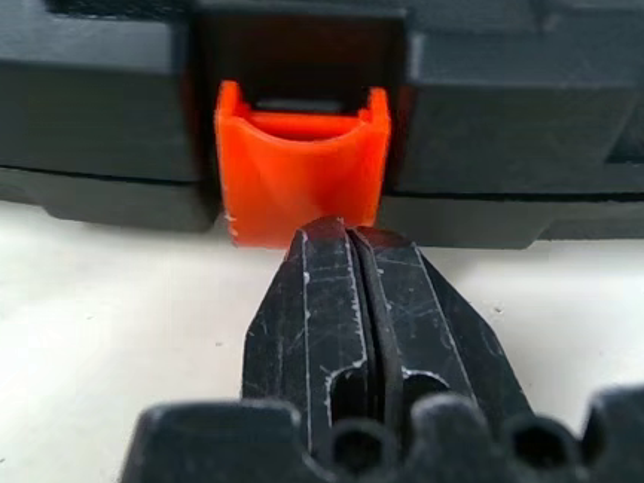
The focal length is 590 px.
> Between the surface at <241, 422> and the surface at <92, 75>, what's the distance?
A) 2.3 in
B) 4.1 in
A
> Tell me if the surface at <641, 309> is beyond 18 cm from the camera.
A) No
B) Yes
A
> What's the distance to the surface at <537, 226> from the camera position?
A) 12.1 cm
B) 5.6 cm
A
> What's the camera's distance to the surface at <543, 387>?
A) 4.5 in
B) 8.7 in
A
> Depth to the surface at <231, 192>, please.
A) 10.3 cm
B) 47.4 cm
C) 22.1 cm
A
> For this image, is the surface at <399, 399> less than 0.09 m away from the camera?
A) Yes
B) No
A
